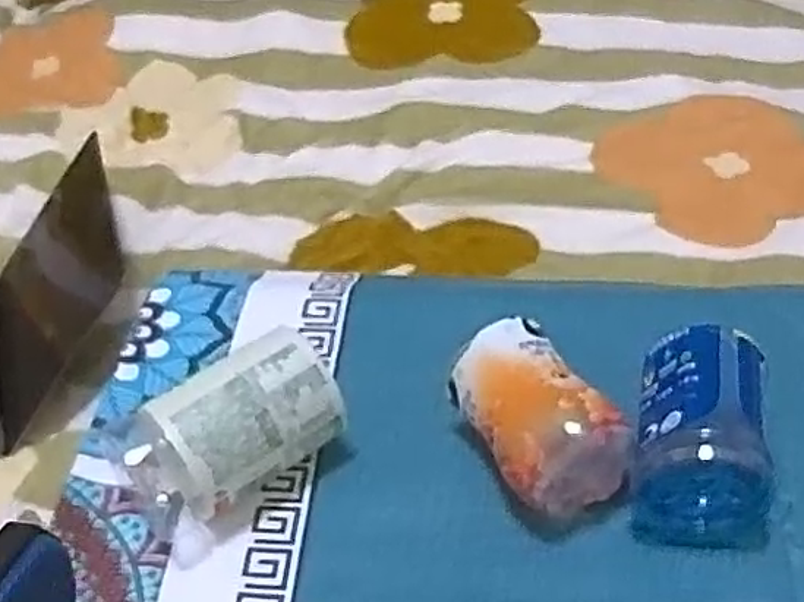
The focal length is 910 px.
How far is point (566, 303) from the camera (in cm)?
53.2
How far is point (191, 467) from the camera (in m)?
0.377
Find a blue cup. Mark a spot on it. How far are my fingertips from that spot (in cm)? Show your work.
Where the fingertips would meet: pixel (456, 516), depth ≈ 13.1 cm
Blue cup: pixel (700, 435), depth ≈ 37.2 cm
Forward = object depth - fingertip depth = 37.2 - 13.1 = 24.1 cm
Right of the fingertips ≈ 10.3 cm
Down from the fingertips ≈ 3.1 cm
Total distance = sqrt(forward^2 + right^2 + down^2) = sqrt(24.1^2 + 10.3^2 + 3.1^2) = 26.4 cm
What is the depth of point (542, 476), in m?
0.384
